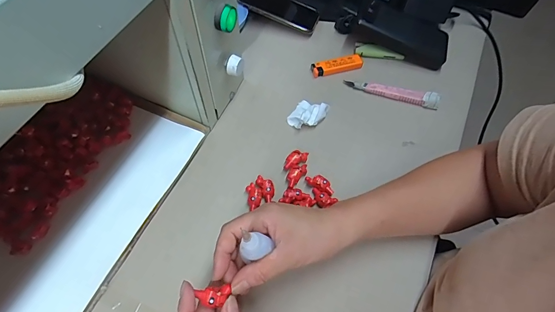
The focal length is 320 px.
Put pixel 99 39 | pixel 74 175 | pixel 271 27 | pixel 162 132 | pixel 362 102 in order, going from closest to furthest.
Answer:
pixel 99 39 < pixel 74 175 < pixel 162 132 < pixel 362 102 < pixel 271 27

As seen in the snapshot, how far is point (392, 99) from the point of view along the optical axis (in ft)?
1.62

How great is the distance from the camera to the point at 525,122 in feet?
1.04

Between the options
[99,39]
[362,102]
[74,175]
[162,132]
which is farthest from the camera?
[362,102]

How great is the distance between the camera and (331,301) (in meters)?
0.35

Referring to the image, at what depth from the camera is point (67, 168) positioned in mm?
394

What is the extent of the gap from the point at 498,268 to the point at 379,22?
39.0 centimetres

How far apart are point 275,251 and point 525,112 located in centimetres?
28.1

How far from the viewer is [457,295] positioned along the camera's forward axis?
0.28 m

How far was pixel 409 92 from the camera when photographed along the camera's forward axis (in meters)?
0.49

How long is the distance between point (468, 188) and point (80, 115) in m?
0.48

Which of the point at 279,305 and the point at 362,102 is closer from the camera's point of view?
the point at 279,305

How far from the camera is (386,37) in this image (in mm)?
510

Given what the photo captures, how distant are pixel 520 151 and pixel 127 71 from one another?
1.491ft

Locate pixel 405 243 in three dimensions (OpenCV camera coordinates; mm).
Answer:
(142, 97, 361)

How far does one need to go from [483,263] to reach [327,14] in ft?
1.56

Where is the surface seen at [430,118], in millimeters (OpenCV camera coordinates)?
(228, -56, 482)

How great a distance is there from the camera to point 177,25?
12.16 inches

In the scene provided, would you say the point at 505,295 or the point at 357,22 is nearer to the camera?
the point at 505,295

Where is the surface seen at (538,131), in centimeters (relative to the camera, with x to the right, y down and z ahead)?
(23.9, -2.3, 29.8)

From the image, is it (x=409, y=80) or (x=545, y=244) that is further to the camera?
(x=409, y=80)

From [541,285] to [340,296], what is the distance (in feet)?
0.61

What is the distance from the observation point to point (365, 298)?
357 millimetres
